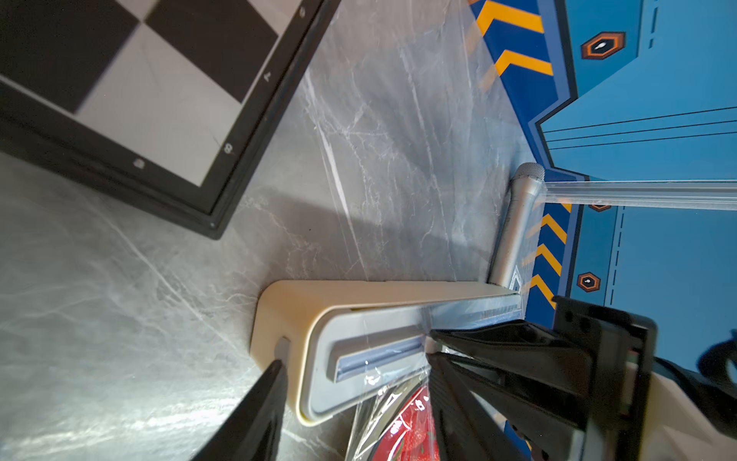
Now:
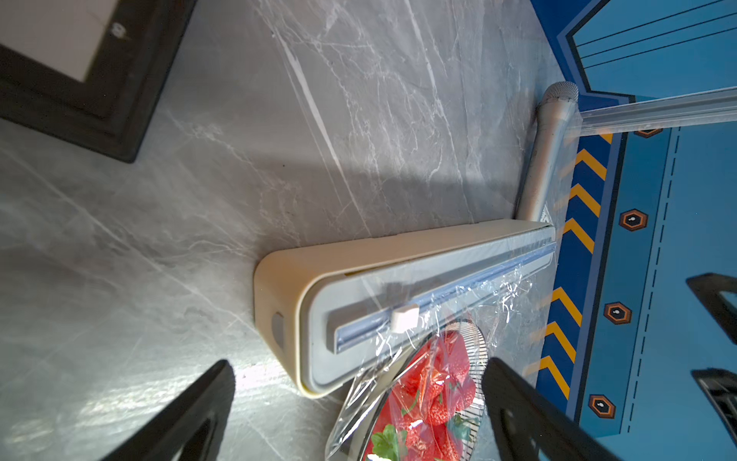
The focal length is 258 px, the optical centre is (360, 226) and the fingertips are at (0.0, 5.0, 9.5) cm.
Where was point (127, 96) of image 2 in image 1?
[226, 195]
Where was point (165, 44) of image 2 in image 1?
[256, 155]
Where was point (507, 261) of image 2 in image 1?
[481, 320]
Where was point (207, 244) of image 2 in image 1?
[241, 297]
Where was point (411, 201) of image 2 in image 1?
[406, 260]
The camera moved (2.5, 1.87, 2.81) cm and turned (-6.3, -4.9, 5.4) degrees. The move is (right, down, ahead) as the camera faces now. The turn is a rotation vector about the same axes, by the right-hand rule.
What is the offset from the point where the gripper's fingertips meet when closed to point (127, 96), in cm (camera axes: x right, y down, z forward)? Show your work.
Same point in image 1: (226, 195)
Lens distortion: small
Corrected for the turn = (226, 195) rotated by (6.3, 4.9, -5.4) degrees = (247, 179)
Parallax in x = 247 − 127 = 120 px
Pixels from centre = 247 − 360 = -113 px
Depth = (focal length × move right − pixels from centre × move ahead) ÷ parallax = (258 × 2.5 − (-113) × 2.81) ÷ 120 = (645 − (-317.53)) ÷ 120 = 962.53 ÷ 120 = 8.0 cm
Right of the camera ≈ -7.3 cm
Down from the camera ≈ -3.8 cm
From the fingertips = (right, down, depth) − fingertips = (-7.3, -3.8, 8.0) − (0.0, 5.0, 9.5) = (-7.3, -8.8, -1.5) cm
Would closing now pinch that exact spot? no
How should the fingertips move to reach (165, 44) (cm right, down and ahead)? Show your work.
Same point in image 1: (256, 155)
Lens distortion: small
Corrected for the turn = (256, 155) rotated by (6.3, 4.9, -5.4) degrees = (270, 136)
Parallax in x = 270 − 165 = 105 px
Pixels from centre = 270 − 360 = -90 px
Depth = (focal length × move right − pixels from centre × move ahead) ÷ parallax = (258 × 2.5 − (-90) × 2.81) ÷ 105 = (645 − (-252.9)) ÷ 105 = 897.9 ÷ 105 = 8.6 cm
Right of the camera ≈ -6.5 cm
Down from the camera ≈ -5.7 cm
From the fingertips = (right, down, depth) − fingertips = (-6.5, -5.7, 8.6) − (0.0, 5.0, 9.5) = (-6.5, -10.7, -0.9) cm
Would closing now pinch that exact spot? no
